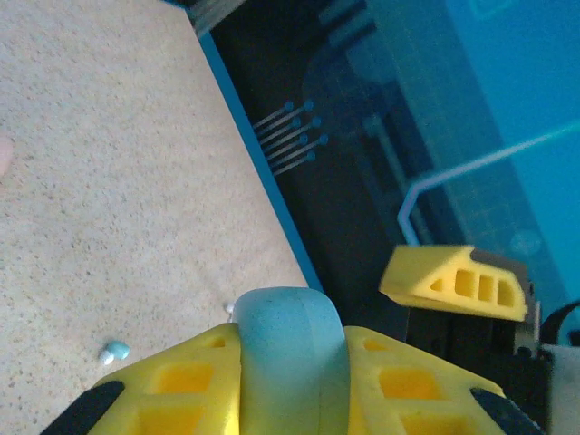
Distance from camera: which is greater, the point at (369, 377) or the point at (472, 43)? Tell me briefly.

It's the point at (472, 43).

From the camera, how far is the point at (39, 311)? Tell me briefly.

Estimated at 0.308 m.

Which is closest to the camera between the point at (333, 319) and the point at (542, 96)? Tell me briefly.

The nearer one is the point at (333, 319).

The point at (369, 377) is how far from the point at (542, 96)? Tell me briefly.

It's about 0.632 m.

